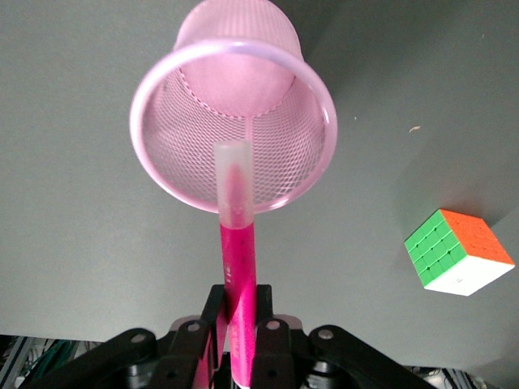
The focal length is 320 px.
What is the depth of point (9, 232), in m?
0.315
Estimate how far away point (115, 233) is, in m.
0.324
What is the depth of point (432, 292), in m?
0.441
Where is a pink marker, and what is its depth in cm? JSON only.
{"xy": [233, 154], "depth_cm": 11.8}
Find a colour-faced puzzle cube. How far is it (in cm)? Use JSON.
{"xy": [456, 254], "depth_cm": 28.9}
